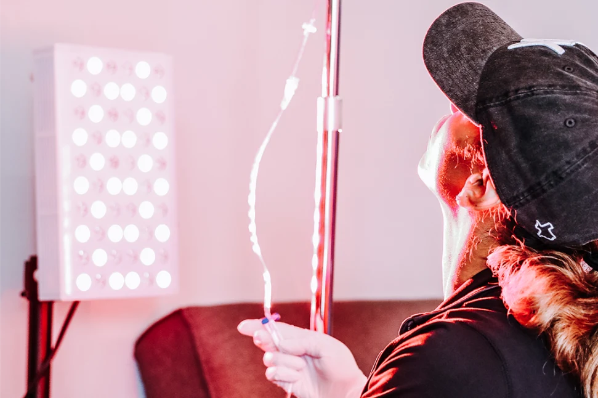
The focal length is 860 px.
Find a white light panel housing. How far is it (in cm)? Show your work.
Position in the image: (104, 173)
Endpoints: (100, 49), (109, 297)
Size in the image = √((109 − 100)² + (297 − 49)²) = 248 px
Physical size ≈ 41.0 cm
Distance from the camera = focal length × physical size ÷ size in the image = 860 × 41.0 ÷ 248 = 142.2 cm
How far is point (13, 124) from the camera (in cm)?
162.4
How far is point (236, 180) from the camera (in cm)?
185.3
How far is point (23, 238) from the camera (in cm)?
164.4
